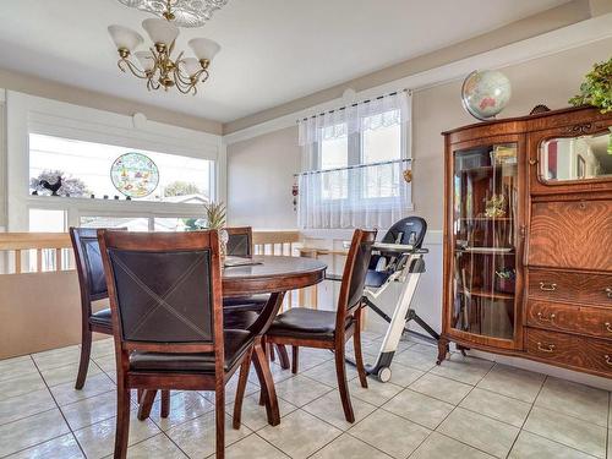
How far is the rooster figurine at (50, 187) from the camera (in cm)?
359.0
